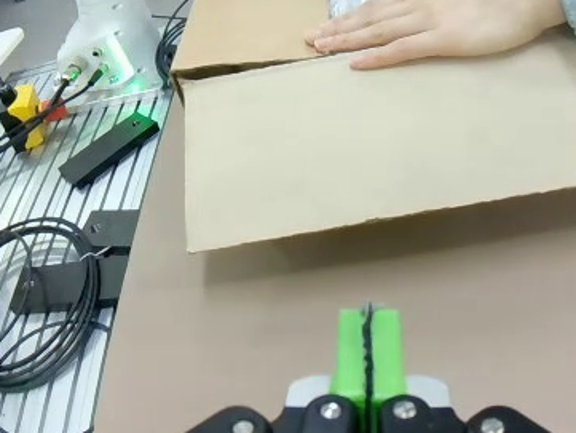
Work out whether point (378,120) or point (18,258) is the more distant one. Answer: point (18,258)
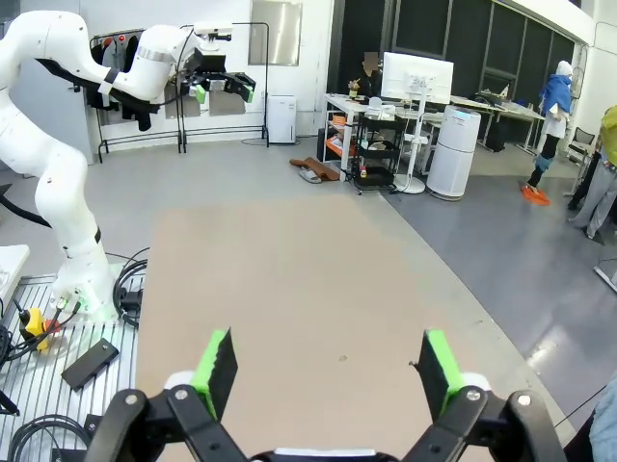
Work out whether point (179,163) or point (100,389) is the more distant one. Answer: point (179,163)
